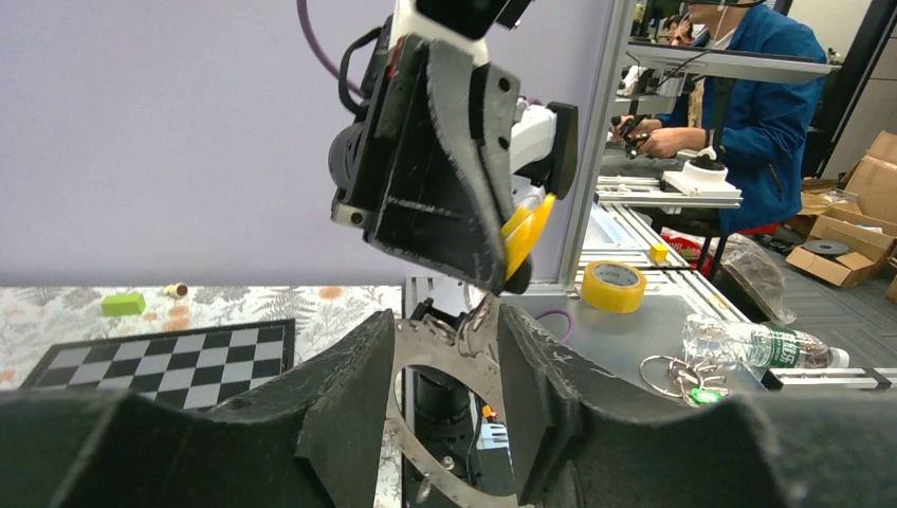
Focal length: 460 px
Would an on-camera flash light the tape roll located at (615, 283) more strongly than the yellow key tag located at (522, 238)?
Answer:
no
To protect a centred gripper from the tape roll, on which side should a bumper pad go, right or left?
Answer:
right
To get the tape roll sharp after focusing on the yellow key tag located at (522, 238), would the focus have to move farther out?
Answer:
yes
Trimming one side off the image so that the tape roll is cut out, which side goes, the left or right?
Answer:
right
